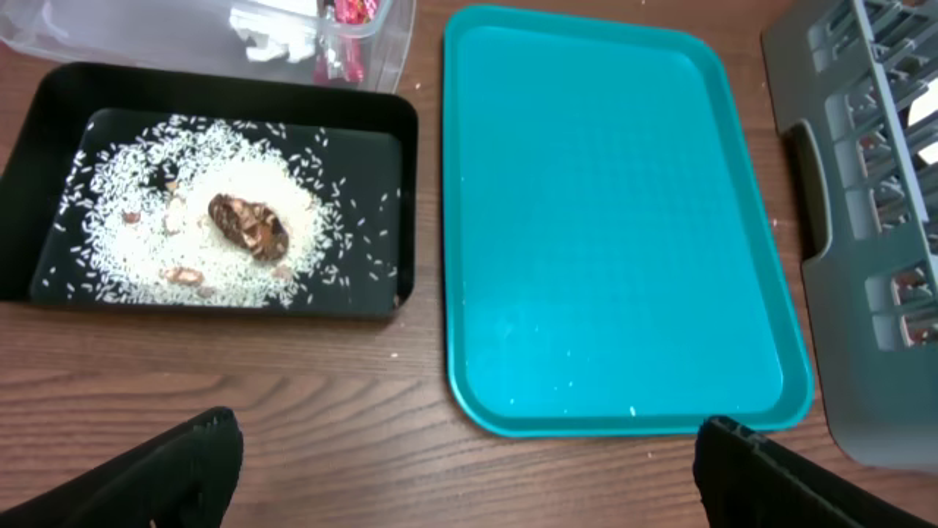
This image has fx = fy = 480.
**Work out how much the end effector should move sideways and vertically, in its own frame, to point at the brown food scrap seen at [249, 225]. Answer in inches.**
It's 6.2 in to the left and 2.0 in down in the gripper's frame.

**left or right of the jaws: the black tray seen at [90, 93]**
Left, as far as I can tell.

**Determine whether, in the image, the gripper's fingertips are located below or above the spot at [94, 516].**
The gripper's fingertips appear above the spot at [94, 516] in the image.

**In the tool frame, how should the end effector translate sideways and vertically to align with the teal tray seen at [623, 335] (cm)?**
To center the teal tray seen at [623, 335] on the tool axis, the gripper moves 12.5 cm to the right and 15.0 cm down.

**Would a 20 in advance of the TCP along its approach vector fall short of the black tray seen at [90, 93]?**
No.

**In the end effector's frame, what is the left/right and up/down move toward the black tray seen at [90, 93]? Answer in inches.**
The alignment correction needed for the black tray seen at [90, 93] in gripper coordinates is 11.4 in to the left and 1.2 in up.

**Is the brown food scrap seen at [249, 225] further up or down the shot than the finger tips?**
In the shot, the brown food scrap seen at [249, 225] appears further up.

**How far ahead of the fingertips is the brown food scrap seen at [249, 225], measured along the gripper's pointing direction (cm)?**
Roughly 24.5 cm.

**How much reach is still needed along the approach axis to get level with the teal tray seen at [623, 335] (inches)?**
10.0 in from the fingertips.

